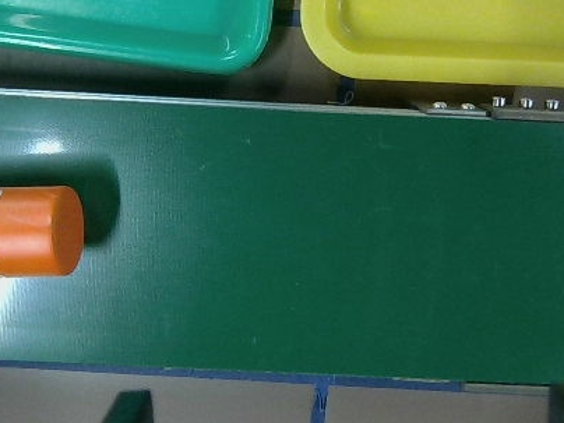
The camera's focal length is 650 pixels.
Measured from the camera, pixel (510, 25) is 15.0 in away.
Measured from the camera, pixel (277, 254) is 14.0 in away.
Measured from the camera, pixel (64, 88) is 15.8 in away.
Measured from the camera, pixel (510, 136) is 13.1 in away.
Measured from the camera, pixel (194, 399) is 18.1 in away.
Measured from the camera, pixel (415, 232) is 13.7 in away.
